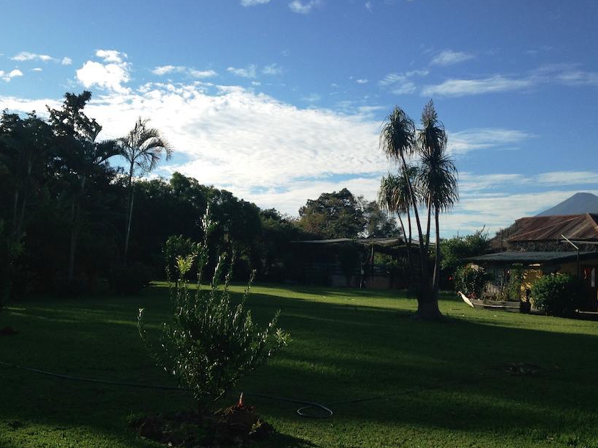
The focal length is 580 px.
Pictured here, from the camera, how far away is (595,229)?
2881 cm

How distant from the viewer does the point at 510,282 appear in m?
31.8

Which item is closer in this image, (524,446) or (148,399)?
(524,446)

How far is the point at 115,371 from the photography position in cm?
926

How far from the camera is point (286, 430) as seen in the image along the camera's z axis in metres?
6.30

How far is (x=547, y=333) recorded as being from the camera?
1760 centimetres

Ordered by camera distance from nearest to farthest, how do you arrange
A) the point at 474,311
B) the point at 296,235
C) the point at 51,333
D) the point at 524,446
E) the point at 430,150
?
the point at 524,446, the point at 51,333, the point at 430,150, the point at 474,311, the point at 296,235

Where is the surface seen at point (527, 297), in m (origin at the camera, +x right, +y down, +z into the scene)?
(10.99, 3.52, 28.33)

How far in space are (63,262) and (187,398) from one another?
2019cm

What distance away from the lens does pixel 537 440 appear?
6.44 m

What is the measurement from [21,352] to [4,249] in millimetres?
3250

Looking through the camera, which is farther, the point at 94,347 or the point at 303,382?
the point at 94,347

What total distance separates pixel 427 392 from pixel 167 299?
16982mm

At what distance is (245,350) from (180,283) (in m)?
0.98

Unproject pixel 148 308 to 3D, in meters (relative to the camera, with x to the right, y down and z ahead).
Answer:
(-5.20, 2.90, 19.87)

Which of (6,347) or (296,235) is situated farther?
(296,235)

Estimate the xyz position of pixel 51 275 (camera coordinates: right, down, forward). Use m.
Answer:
(-10.60, 2.22, 24.60)

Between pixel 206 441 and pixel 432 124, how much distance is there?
1680 centimetres

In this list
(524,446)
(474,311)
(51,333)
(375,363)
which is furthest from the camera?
(474,311)

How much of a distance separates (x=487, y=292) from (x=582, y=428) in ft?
90.3

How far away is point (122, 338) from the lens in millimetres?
12502

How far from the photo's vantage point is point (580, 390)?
30.2 feet

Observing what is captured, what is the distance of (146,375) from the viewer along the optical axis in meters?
9.06
